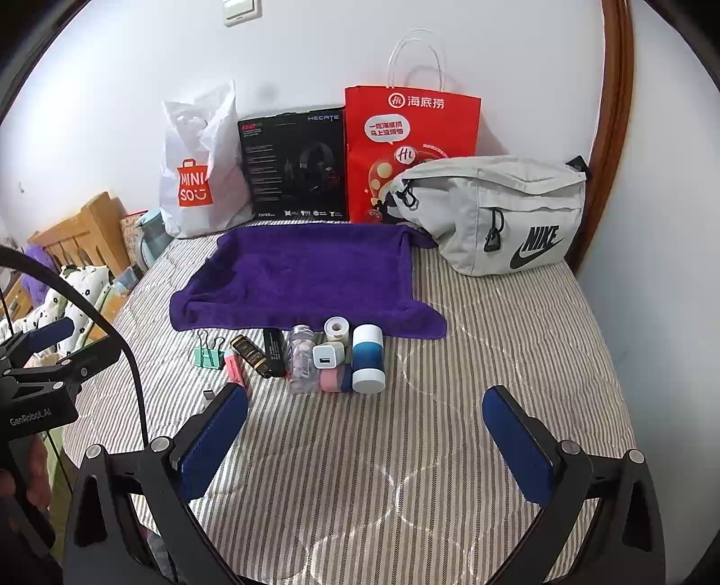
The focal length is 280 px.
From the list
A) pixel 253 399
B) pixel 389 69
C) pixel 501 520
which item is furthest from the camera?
pixel 389 69

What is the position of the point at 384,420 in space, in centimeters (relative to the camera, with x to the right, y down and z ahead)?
(2.0, 12.3, 27.8)

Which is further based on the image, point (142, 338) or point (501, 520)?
point (142, 338)

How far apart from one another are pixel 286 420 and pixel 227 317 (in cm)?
16.9

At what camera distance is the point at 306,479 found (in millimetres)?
233

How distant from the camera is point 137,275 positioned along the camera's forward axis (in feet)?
2.090

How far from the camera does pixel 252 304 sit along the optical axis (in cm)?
39.2

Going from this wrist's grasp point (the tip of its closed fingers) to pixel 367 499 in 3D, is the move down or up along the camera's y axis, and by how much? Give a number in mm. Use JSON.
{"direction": "down", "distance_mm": 150}

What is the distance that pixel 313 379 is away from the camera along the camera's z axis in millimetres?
290

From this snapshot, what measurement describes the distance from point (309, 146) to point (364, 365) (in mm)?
396

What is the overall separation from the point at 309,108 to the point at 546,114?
49.3 cm

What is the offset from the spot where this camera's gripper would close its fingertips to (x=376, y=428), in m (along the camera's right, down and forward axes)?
(0.010, 0.093, 0.143)

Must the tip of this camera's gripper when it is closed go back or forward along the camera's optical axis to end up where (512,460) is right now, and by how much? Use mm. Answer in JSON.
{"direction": "back", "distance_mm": 52}

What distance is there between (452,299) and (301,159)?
1.209ft

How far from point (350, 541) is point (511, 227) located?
445mm

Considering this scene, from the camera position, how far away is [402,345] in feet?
1.128

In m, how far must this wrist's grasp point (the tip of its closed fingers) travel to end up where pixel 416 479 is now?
0.177

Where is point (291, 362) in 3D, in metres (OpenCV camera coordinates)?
(-0.081, 0.062, 0.289)

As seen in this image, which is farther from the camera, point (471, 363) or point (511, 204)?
point (511, 204)

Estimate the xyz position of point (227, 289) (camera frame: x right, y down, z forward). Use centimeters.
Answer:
(-22.7, -2.7, 41.4)

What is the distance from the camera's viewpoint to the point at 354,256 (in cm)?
46.2

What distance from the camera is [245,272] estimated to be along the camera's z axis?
0.441m

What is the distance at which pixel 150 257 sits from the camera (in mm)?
554

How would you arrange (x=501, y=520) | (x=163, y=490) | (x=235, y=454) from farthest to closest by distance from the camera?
(x=235, y=454) > (x=501, y=520) > (x=163, y=490)

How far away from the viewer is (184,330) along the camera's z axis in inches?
14.21

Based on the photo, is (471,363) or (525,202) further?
(525,202)

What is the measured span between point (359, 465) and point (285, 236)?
401mm
